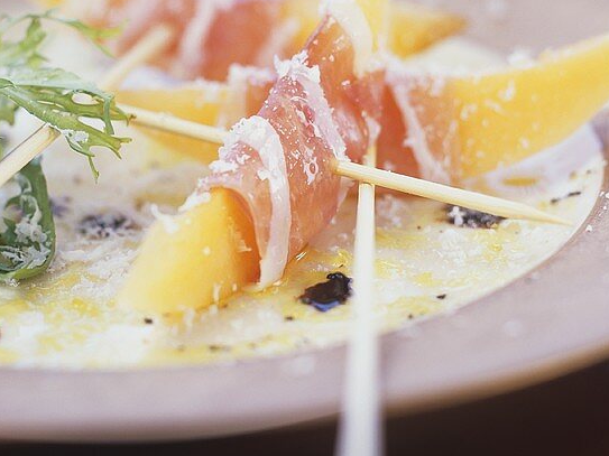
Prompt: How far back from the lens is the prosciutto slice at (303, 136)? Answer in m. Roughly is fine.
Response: ~0.47 meters.

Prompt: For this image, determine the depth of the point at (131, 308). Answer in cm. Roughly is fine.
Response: ~44 centimeters.

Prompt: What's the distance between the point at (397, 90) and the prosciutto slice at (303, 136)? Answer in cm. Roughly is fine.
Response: ~4 centimeters.

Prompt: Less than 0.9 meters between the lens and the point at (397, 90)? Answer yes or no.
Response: Yes.

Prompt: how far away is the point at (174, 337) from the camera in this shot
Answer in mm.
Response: ~437 millimeters.

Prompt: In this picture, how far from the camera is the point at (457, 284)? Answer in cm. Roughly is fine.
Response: ~46 centimeters.

